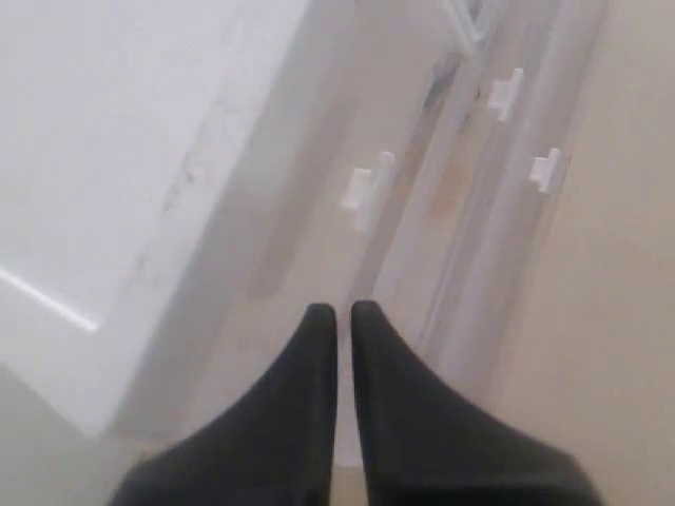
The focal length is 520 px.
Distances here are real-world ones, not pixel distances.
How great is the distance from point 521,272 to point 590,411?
0.087 metres

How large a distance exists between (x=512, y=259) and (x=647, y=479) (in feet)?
0.430

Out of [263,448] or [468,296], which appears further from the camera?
[468,296]

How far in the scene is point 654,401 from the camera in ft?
0.868

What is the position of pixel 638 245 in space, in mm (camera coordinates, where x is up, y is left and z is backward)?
(-9, -173, -300)

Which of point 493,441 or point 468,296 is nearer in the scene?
point 493,441

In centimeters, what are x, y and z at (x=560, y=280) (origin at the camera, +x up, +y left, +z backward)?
(-3.1, -13.5, -31.5)

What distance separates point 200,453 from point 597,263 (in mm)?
298

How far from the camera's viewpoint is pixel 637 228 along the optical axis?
0.997ft

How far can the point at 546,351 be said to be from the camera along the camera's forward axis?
0.990ft

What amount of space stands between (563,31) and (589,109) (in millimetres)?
54

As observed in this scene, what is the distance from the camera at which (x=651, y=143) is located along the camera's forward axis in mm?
320

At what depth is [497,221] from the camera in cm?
31.6

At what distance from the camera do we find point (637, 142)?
325 mm

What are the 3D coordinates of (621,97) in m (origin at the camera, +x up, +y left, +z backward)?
(0.086, -0.187, -0.343)

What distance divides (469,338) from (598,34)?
0.782ft

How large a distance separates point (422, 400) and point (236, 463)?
0.089 ft

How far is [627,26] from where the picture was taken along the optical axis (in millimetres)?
363

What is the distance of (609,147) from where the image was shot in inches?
13.12

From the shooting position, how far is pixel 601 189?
12.77 inches

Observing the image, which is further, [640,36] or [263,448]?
[640,36]
